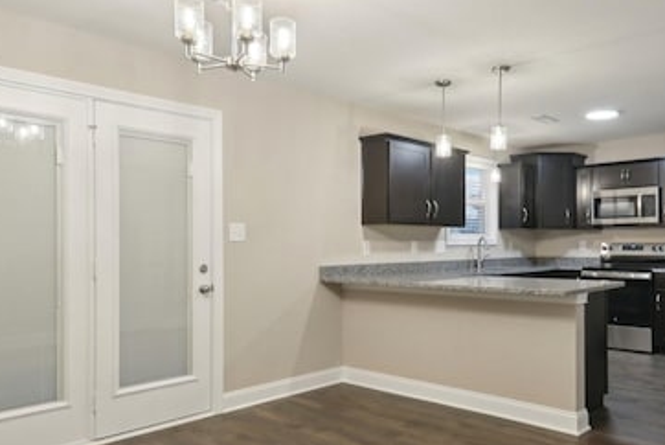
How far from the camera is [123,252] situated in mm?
3745

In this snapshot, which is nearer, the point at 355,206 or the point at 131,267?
the point at 131,267

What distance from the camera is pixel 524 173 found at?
6.70m

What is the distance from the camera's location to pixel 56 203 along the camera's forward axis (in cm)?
349

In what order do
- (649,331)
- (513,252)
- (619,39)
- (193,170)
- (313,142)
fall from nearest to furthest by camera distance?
(619,39) < (193,170) < (313,142) < (649,331) < (513,252)

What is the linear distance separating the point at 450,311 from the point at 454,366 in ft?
1.35

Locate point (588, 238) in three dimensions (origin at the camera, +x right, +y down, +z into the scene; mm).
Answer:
(3260, 198, 6839)

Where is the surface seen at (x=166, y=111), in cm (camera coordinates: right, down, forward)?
(-107, -72, 392)

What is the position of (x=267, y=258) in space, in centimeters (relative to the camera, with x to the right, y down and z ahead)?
(-49, 29, 445)

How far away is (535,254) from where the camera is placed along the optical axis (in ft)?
24.0

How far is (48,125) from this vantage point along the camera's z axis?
11.5ft

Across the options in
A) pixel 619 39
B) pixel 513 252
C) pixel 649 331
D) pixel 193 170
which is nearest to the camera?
pixel 619 39

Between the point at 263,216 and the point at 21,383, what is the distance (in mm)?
1888

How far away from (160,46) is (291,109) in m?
1.14

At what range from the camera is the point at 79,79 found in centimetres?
358

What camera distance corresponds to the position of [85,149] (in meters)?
3.58

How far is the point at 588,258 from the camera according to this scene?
267 inches

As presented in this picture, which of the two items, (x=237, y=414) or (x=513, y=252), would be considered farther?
(x=513, y=252)

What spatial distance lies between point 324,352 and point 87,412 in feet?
6.25

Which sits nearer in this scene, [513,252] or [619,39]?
[619,39]

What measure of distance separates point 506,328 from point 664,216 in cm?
334

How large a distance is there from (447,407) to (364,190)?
6.80 feet

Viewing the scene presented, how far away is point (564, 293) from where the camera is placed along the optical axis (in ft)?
10.8
